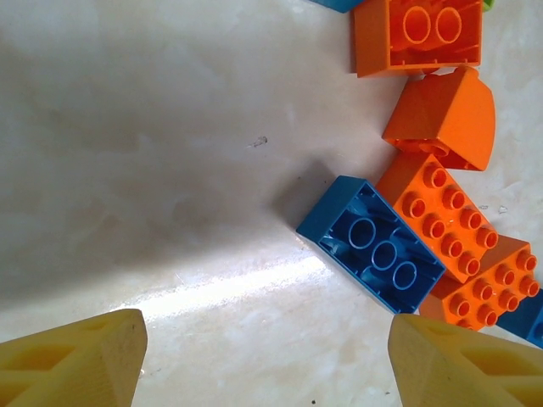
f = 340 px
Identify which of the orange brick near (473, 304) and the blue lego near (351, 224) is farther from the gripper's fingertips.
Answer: The orange brick
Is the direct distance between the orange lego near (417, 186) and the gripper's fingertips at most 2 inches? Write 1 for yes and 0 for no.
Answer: 0
